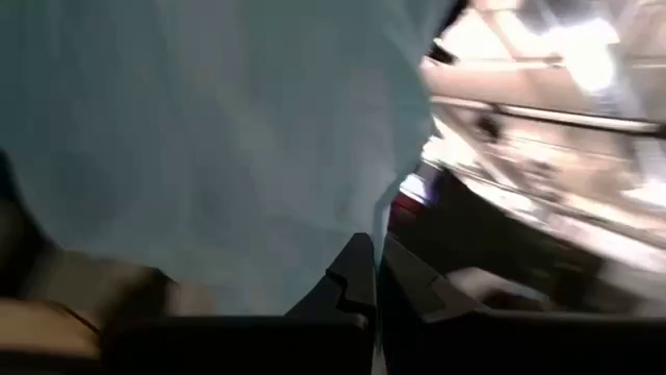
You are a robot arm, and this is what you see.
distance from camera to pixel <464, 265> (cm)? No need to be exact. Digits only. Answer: 275
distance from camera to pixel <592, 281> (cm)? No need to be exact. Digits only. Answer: 217
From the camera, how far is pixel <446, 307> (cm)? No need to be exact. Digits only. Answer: 6
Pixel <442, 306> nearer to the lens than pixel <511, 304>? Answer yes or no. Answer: yes
